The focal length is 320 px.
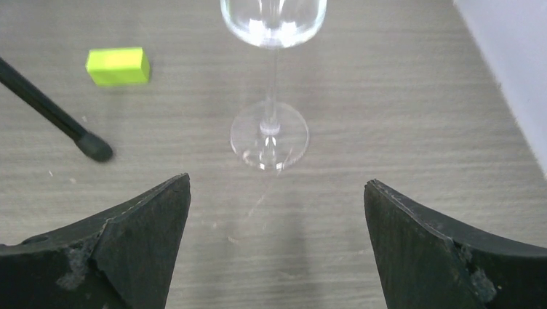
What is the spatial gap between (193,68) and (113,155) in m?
0.121

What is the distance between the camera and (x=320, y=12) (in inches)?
6.67

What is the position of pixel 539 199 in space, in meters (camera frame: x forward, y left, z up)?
(0.269, -0.234, -0.040)

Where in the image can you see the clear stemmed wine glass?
[273,7]

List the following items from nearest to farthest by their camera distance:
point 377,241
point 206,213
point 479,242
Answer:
point 479,242
point 377,241
point 206,213

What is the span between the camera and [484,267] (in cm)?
6.1

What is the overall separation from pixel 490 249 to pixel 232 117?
0.257 metres

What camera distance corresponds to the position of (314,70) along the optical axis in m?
0.337

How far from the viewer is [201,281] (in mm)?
228

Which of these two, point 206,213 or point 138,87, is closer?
point 206,213

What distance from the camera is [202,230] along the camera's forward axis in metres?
0.246

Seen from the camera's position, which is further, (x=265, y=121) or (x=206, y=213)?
(x=265, y=121)

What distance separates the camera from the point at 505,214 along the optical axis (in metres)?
0.262

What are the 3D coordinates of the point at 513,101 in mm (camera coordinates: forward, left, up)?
(341, -267, 59)

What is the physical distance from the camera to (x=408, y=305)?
9.8 centimetres

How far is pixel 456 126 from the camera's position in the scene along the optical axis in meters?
0.306

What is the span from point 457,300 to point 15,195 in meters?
0.311

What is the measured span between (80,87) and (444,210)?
35.9 centimetres

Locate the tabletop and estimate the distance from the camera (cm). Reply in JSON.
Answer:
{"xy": [422, 98], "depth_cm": 32.2}
